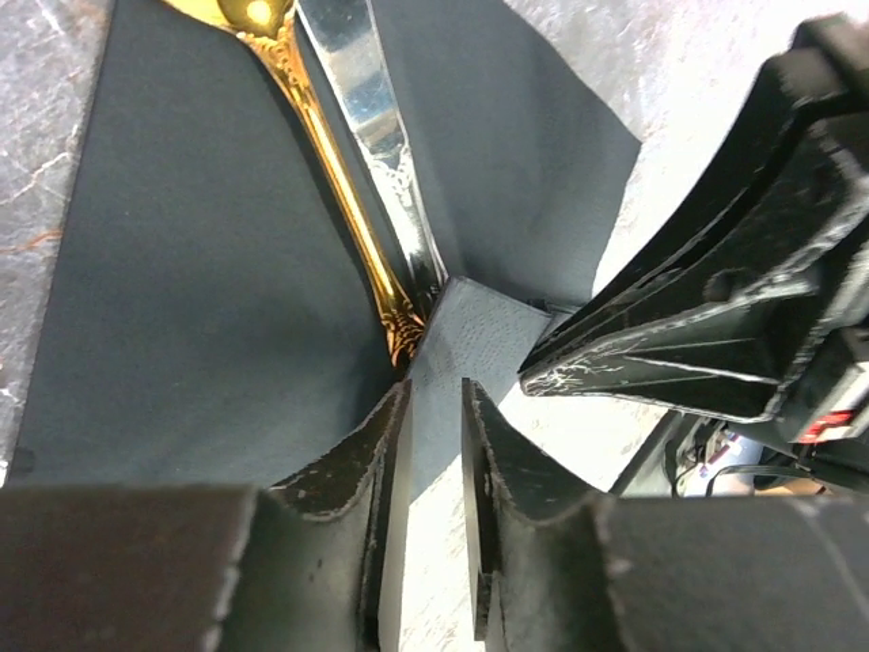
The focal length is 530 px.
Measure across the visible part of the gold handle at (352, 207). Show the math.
Physical span ≈ 9.2 cm
Edges: (273, 38), (416, 341)
Apparent span = √((416 - 273)² + (341 - 38)²) = 335 px
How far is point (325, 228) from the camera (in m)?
0.14
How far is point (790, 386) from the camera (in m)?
0.16
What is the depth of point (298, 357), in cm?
14.6
